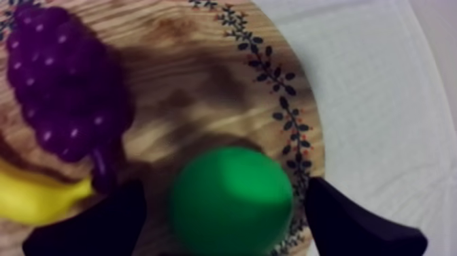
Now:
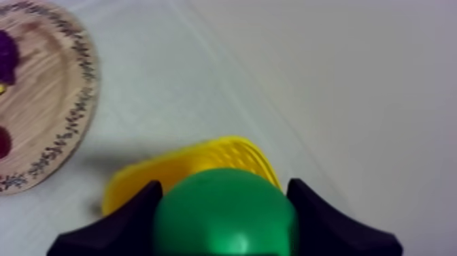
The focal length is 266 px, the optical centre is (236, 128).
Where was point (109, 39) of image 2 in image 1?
[342, 106]
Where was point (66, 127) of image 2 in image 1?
out of view
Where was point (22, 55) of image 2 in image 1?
[148, 102]
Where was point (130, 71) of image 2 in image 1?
[364, 180]
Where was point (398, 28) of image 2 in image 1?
out of view
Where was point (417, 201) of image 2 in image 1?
out of view
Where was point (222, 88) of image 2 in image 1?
[442, 208]
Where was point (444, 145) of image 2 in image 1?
out of view
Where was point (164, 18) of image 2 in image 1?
[414, 80]
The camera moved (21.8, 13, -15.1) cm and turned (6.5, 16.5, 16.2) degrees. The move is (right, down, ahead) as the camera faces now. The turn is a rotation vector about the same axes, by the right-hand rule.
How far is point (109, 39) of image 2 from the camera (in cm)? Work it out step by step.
Match in image 1: (342, 106)
Lens distortion: too large to triangulate
Depth ≈ 36.4 cm
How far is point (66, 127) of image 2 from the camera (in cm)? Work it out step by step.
Match in image 1: out of view, so can't triangulate
Depth ≈ 29.6 cm
